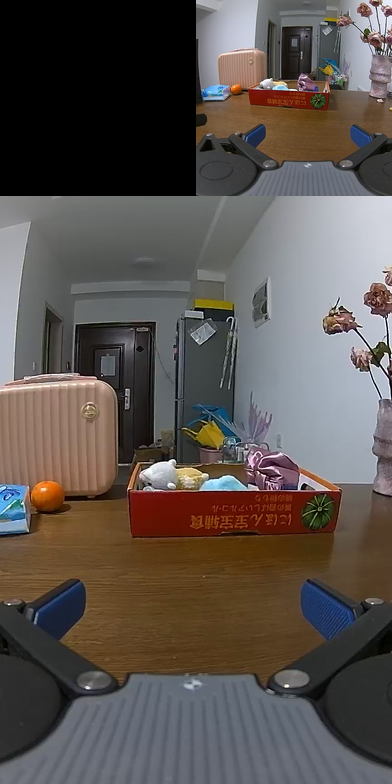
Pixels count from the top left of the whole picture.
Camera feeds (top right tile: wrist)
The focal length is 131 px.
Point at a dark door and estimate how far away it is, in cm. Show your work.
Pixel: (296, 54)
Opposite edges: (282, 52), (311, 53)
Span in pixels = √((311 − 282)² + (53 − 52)²) = 29 px
True span ≈ 113.9 cm
Depth = focal length × true span ÷ span in pixels = 131 × 113.9 ÷ 29 = 514.5 cm
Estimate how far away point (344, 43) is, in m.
2.543
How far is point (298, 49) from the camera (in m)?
4.824
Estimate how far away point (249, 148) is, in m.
0.067
